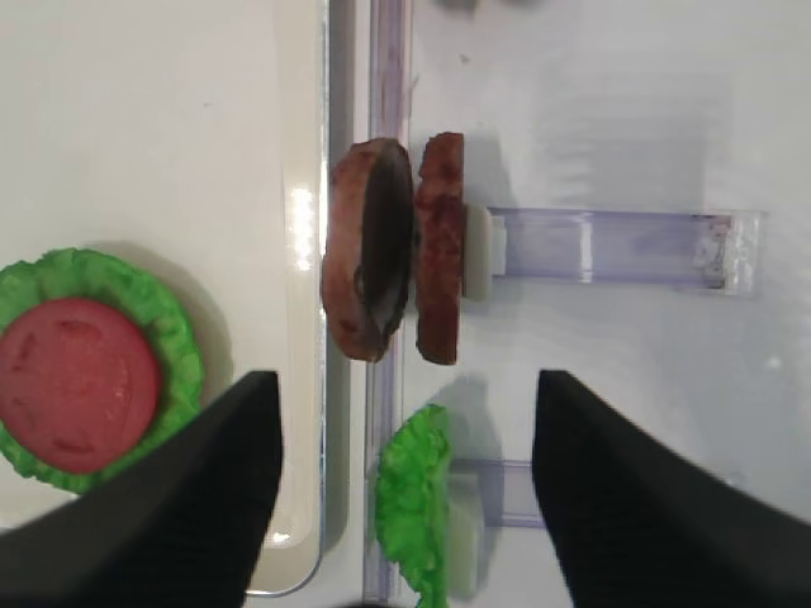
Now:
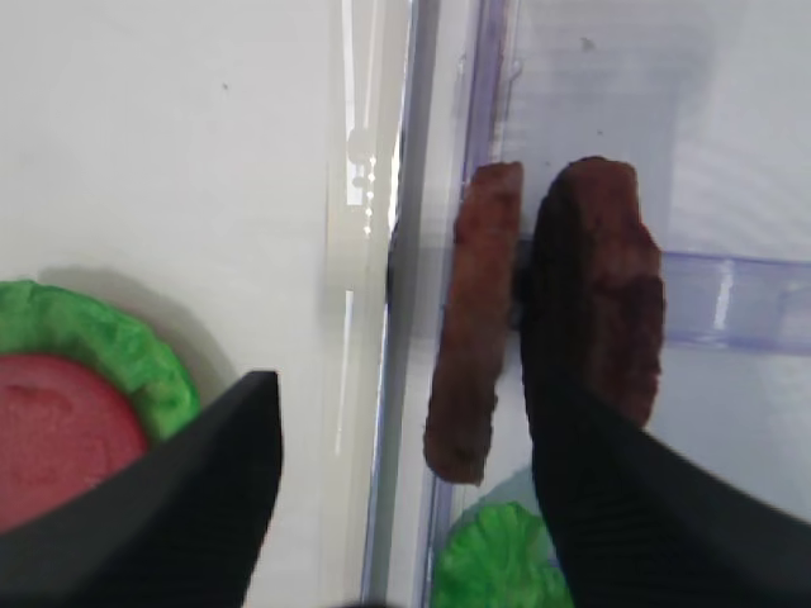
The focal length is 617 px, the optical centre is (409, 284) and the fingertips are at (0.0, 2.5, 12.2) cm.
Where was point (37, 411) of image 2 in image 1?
[78, 340]
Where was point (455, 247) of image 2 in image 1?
[332, 187]
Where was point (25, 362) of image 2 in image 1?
[69, 304]
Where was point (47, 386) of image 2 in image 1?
[85, 321]
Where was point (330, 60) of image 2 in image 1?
[279, 81]
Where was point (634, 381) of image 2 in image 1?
[443, 263]
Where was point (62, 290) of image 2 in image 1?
[94, 252]
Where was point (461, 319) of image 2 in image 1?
[333, 230]
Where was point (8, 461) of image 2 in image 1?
[57, 378]
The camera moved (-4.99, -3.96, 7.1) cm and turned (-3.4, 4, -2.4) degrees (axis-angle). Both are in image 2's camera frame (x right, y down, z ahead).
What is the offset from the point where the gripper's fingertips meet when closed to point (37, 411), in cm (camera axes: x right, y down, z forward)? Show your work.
Same point in image 1: (78, 340)
Lens distortion: small
Without the rotation = (78, 340) rotated by (3.4, -4, 2.4) degrees = (20, 289)
Disparity in y = 289 - 411 = -122 px
Pixels from centre = 289 - 284 = 5 px
Depth = (focal length * move down - pixels from centre * move ahead) / disparity = (617 * (-3.96) - 5 * 7.1) / (-122) = (-2443.32 - 35.5) / (-122) = -2478.82 / (-122) = 20.3 cm
Right of the camera ~ -12.1 cm
Down from the camera ~ 4.1 cm
Offset = (right, down, depth) - fingertips = (-12.1, 4.1, 20.3) - (0.0, 2.5, 12.2) = (-12.1, 1.6, 8.1) cm
Is that point where the fingertips would close? no
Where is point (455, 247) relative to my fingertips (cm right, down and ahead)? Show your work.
Same point in image 1: (332, 187)
Lens distortion: small
Without the rotation = (332, 187) rotated by (3.4, -4, 2.4) degrees = (292, 144)
Disparity in x = 292 - 455 = -163 px
Pixels from centre = 292 - 409 = -117 px
Depth = (focal length * move right - pixels from centre * move ahead) / disparity = (617 * (-4.99) - (-117) * 7.1) / (-163) = (-3078.83 - (-830.7)) / (-163) = -2248.13 / (-163) = 13.8 cm
Right of the camera = (x - centre x) * depth / focal length = (455 - 409) * 13.8 / 617 = 1.0 cm
Down from the camera = (y - centre y) * depth / focal length = (247 - 284) * 13.8 / 617 = -0.8 cm
Offset = (right, down, depth) - fingertips = (1.0, -0.8, 13.8) - (0.0, 2.5, 12.2) = (1.0, -3.3, 1.6) cm
Is that point where the fingertips would close? no
